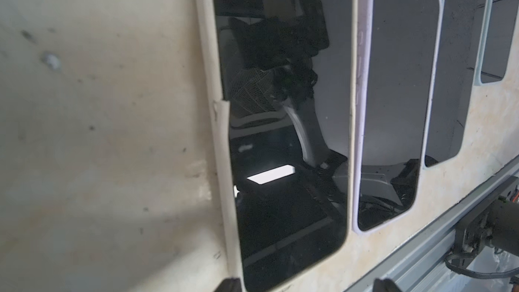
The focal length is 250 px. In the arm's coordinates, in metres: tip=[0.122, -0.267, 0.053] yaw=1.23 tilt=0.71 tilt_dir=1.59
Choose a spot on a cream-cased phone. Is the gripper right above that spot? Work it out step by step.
Cream-cased phone: pixel (282, 101)
Where the gripper would land: (259, 243)
Error right in the image ≈ 0.014 m
Error up in the image ≈ 0.061 m
Image right, in the arm's axes = (cos(yaw), sin(yaw)) = (cos(1.23), sin(1.23)) = (0.334, 0.942)
Image up, in the arm's axes = (-sin(yaw), cos(yaw)) = (-0.942, 0.334)
Move = error right · image right + error up · image up = 0.014 · (0.334, 0.942) + 0.061 · (-0.942, 0.334) = (-0.053, 0.034) m
New position = tip + move = (0.122, -0.267) + (-0.053, 0.034) = (0.069, -0.233) m
Length of the move = √((-0.053)² + 0.034²) = 0.063 m
Lined up (within 0.02 m)? 0.063 ≥ 0.02, so no
